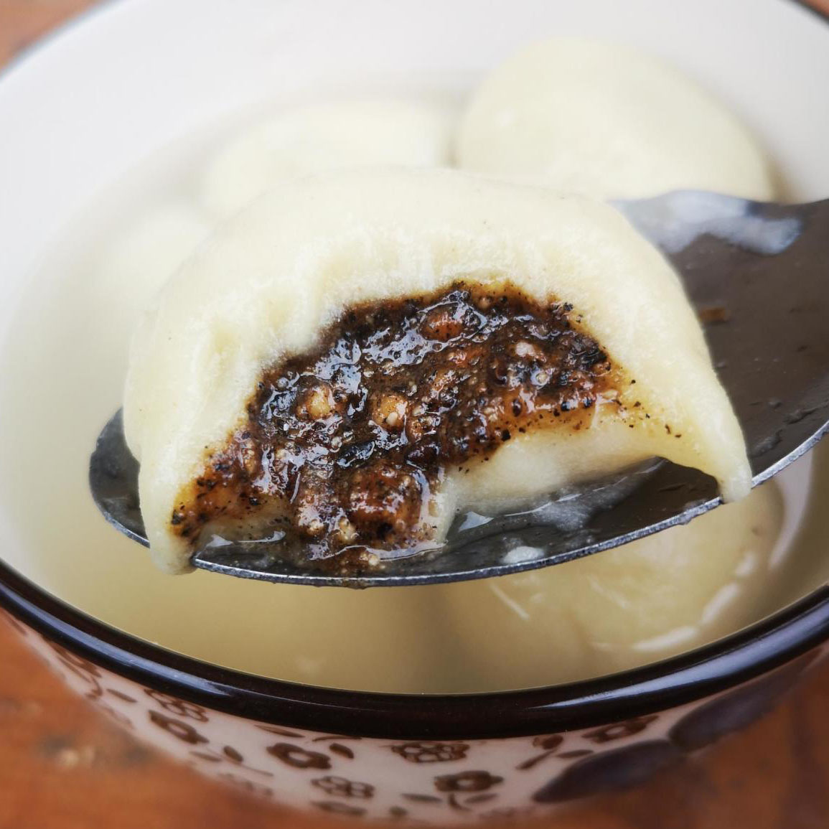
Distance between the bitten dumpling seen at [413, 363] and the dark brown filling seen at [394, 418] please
0.5cm
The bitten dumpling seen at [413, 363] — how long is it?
4.2cm
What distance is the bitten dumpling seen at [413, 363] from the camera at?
9.0cm
